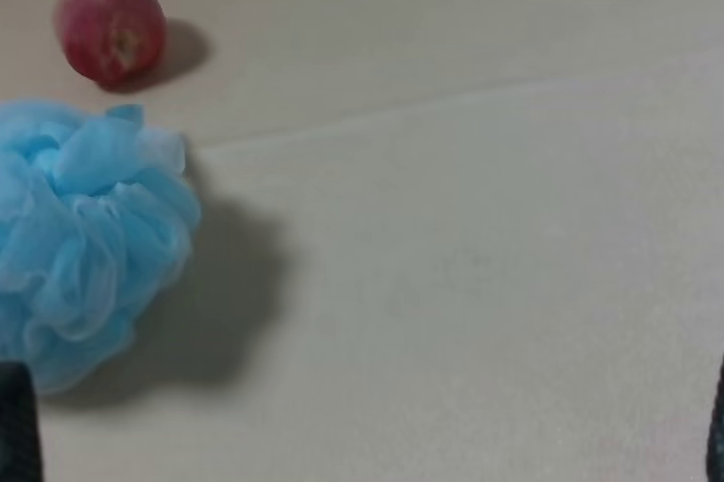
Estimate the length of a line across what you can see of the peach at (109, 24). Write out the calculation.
Real size ≈ 6.5 cm
Endpoints: (62, 45), (159, 3)
Apparent size = √((159 − 62)² + (45 − 3)²) = 106 px
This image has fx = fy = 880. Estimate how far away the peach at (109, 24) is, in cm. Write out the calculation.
Distance from the camera = focal length × real size / apparent size = 880 × 6.5 / 106 = 54.0 cm
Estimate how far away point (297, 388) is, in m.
0.416
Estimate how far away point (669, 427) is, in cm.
38.0
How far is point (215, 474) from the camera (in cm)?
39.4
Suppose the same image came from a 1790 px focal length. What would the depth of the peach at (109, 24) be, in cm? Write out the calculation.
Distance from the camera = focal length × real size / apparent size = 1790 × 6.5 / 106 = 109.8 cm
